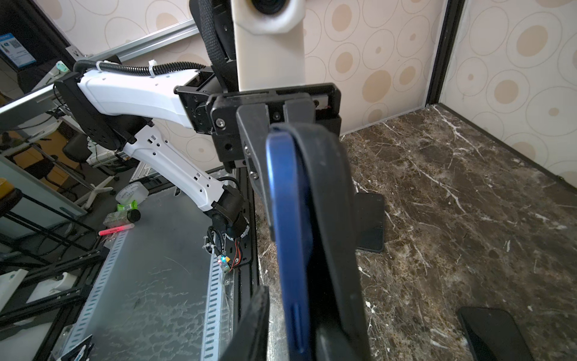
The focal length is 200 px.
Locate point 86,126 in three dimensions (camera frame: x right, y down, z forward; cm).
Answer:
(-32.2, -7.8, 32.1)

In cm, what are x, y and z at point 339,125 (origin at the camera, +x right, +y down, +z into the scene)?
(4.1, -4.0, 16.3)

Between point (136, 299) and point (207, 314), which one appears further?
point (136, 299)

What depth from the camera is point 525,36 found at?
1.532ft

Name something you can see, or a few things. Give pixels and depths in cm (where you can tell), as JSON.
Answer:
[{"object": "black phone case", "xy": [370, 223], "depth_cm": 48.9}, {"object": "blue phone", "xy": [288, 218]}]

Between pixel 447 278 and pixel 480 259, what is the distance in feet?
0.252

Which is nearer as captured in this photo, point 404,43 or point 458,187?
point 458,187

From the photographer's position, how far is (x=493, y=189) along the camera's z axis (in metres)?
0.472

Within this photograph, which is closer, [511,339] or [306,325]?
[306,325]

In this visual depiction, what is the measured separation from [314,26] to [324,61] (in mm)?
96

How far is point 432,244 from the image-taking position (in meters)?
0.430

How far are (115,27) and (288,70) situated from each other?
0.614 metres

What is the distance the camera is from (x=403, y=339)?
346 mm

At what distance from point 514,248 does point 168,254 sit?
81.4 cm

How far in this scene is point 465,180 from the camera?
1.658 ft

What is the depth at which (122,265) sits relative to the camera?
0.605 metres

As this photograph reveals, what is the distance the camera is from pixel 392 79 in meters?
0.708

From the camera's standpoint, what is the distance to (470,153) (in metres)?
0.552
